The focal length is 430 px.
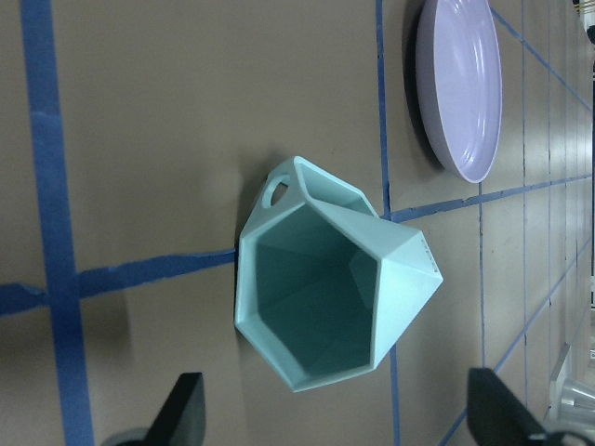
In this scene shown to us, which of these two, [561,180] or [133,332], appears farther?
[561,180]

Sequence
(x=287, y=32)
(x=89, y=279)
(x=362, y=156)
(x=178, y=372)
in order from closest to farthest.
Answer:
(x=89, y=279) → (x=178, y=372) → (x=287, y=32) → (x=362, y=156)

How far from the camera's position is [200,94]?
19.4cm

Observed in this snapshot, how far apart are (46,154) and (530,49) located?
819 millimetres

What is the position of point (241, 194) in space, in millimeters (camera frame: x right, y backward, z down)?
(-29, -215, -15)

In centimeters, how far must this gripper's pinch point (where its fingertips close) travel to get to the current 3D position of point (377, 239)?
6.3

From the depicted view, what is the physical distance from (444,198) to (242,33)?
0.287m

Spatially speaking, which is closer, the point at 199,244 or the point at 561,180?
the point at 199,244

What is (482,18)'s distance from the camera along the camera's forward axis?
17.77 inches

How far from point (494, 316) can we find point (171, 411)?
55.4 cm

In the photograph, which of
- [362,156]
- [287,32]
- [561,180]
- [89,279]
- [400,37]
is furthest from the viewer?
[561,180]

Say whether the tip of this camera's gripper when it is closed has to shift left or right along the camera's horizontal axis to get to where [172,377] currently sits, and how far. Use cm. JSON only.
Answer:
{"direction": "left", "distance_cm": 6.7}

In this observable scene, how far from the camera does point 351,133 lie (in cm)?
29.6

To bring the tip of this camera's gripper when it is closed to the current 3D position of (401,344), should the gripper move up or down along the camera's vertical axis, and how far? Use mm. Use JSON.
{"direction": "down", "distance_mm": 42}

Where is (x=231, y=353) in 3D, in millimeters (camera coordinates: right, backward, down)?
(-34, -210, 63)

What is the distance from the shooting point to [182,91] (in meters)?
0.187

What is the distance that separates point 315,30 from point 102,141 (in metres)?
0.158

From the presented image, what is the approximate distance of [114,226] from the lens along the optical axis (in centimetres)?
16.3

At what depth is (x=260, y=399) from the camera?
226 mm

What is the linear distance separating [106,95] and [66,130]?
0.021 metres

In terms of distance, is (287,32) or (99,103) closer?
(99,103)

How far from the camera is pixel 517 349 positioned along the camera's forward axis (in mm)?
690

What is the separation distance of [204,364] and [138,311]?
0.045 metres

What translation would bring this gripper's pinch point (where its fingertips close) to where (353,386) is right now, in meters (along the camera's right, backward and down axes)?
(0.025, -0.141, 0.055)

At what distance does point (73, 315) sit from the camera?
5.97 inches

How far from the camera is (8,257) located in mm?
136

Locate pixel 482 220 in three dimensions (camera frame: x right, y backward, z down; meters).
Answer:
(0.228, -0.537, -0.005)
